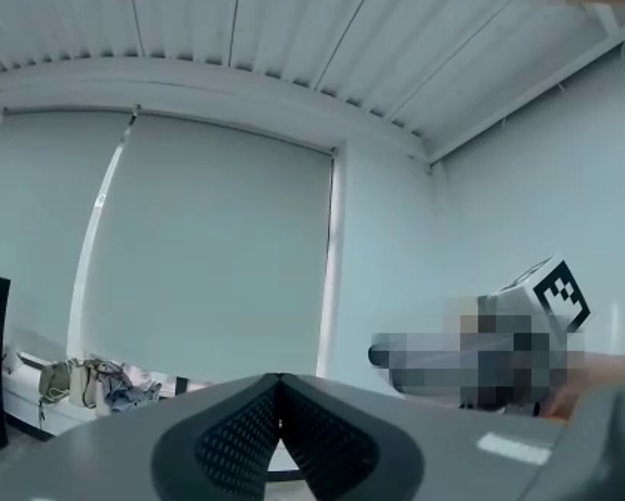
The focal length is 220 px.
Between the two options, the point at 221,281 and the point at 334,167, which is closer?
the point at 221,281

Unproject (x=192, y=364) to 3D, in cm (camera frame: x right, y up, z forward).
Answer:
(-76.7, -75.2, 121.3)

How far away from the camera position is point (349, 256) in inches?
62.85

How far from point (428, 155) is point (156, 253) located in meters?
2.555

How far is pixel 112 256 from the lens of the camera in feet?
3.786

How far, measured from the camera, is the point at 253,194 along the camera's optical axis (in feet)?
5.306

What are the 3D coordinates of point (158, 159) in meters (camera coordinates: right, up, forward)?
(-1.154, 0.718, 1.400)

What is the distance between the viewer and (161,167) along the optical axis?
1.398 metres

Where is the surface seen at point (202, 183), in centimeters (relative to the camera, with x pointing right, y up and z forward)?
(-79.8, 50.7, 149.2)

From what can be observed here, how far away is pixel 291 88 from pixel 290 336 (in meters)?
1.957

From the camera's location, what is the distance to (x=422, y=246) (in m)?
1.917

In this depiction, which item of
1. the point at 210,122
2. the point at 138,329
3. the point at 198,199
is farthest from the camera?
the point at 210,122

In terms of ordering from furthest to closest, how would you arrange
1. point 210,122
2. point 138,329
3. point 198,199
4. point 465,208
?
point 465,208 → point 210,122 → point 198,199 → point 138,329

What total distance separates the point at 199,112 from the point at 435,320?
2669mm

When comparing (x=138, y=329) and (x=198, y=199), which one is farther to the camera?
(x=198, y=199)

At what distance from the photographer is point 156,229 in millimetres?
1306

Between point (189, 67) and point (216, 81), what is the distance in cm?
28.6

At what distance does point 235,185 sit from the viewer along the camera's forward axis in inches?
62.21

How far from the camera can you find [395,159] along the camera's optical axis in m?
2.047

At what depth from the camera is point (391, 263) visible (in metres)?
1.732

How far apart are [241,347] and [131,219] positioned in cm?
119.0

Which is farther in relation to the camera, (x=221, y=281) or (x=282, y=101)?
(x=282, y=101)

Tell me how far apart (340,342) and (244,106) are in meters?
1.933
